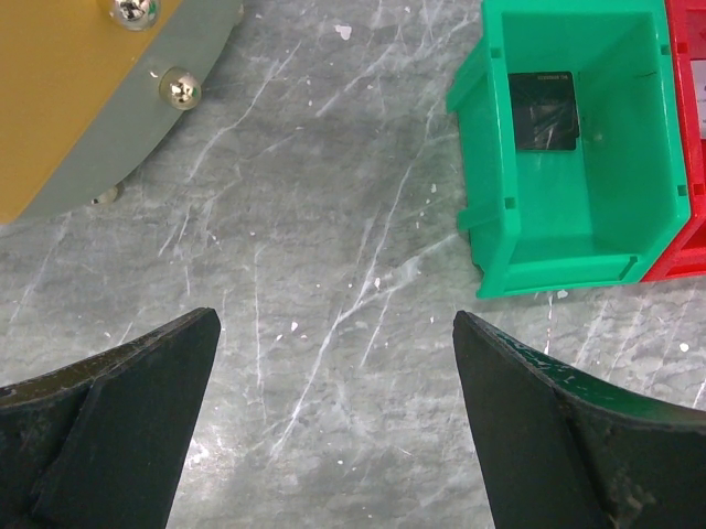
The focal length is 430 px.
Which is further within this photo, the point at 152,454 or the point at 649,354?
the point at 649,354

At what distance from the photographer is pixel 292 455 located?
302 mm

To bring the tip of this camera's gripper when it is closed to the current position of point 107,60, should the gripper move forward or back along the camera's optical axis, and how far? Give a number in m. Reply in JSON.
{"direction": "forward", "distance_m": 0.041}

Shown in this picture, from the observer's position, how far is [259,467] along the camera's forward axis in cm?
29.9

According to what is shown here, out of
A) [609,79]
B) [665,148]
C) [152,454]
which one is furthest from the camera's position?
[609,79]

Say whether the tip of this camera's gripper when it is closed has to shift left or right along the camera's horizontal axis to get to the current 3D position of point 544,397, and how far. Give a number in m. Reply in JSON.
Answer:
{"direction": "right", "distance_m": 0.036}

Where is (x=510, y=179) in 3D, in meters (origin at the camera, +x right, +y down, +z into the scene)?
(0.091, -0.051, 0.248)

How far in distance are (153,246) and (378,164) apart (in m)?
0.171

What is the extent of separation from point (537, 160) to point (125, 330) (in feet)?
1.074

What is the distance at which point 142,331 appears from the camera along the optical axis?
0.295m

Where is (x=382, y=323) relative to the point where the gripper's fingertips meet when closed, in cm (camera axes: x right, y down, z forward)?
(2.1, 2.2, 16.5)

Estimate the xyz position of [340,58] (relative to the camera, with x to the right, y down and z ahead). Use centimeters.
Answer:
(-0.9, -15.6, 32.1)

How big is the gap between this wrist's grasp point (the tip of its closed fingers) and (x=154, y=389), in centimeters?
6.9

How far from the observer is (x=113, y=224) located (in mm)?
296

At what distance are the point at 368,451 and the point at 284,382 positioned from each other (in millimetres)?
79

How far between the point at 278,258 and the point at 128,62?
149 millimetres

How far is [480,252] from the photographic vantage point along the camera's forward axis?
0.301 m

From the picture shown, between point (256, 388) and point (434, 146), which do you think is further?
point (434, 146)

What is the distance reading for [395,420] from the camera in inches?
12.28

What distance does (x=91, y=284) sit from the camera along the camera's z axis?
293mm

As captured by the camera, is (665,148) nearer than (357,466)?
Yes

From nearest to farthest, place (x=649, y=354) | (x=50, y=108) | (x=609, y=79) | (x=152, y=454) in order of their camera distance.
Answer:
(x=152, y=454), (x=50, y=108), (x=609, y=79), (x=649, y=354)

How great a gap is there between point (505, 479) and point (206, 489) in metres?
0.258

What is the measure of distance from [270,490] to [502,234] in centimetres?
23.2

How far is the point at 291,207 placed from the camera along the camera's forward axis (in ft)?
1.022

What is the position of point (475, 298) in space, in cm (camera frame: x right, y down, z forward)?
(9.3, 2.3, 32.4)

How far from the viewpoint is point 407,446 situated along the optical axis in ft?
1.023
